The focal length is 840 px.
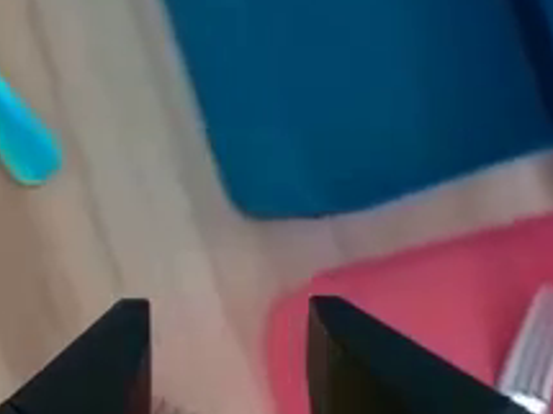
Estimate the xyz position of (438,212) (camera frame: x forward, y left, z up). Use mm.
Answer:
(367, -67, -2)

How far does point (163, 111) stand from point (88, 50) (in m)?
0.037

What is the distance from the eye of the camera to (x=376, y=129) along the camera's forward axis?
360 mm

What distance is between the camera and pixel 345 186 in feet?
1.142

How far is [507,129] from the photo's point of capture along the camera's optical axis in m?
0.389

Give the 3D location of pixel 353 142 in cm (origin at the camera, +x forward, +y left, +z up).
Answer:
(35.4, -3.0, 2.7)

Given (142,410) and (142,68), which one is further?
(142,68)

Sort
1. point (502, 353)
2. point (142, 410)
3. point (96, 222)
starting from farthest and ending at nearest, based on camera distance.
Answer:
point (502, 353)
point (96, 222)
point (142, 410)

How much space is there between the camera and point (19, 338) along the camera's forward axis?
0.276 meters

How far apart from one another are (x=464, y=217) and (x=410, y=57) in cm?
7.3

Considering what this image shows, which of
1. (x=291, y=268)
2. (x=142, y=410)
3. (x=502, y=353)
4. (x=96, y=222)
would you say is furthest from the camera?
(x=502, y=353)

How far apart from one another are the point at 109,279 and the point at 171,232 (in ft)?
0.098

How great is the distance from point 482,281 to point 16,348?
0.197m

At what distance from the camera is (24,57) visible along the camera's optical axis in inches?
11.63

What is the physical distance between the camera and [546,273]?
1.255ft

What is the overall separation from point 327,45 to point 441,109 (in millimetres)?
59

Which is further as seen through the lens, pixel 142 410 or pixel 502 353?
pixel 502 353

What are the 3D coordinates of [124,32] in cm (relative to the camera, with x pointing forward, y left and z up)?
(31.6, 5.9, 6.8)

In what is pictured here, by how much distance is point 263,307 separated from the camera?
0.322m

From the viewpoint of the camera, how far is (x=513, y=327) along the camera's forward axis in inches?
14.60

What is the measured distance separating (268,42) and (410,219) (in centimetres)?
9.5

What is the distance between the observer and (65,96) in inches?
11.82
